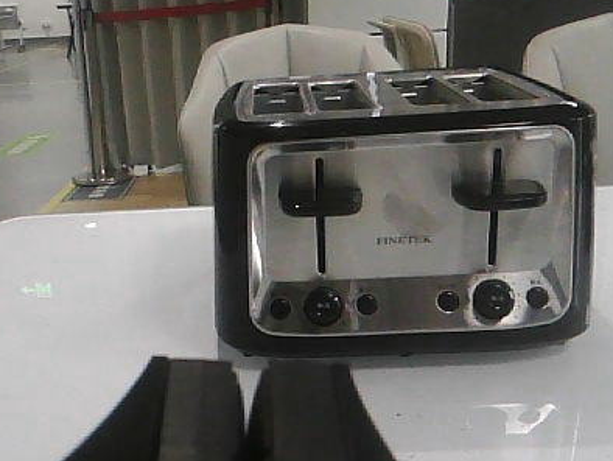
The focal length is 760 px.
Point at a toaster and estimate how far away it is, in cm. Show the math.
Location: (402, 212)
Opposite edges: (215, 215), (592, 209)
Span in pixels = √((592 − 215)² + (215 − 209)²) = 377 px
Physical span ≈ 24.9 cm
Distance = focal length × physical span / span in pixels = 760 × 24.9 / 377 = 50.2 cm
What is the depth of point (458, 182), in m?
0.50
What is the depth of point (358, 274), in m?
0.53
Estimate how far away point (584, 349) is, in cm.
55.3
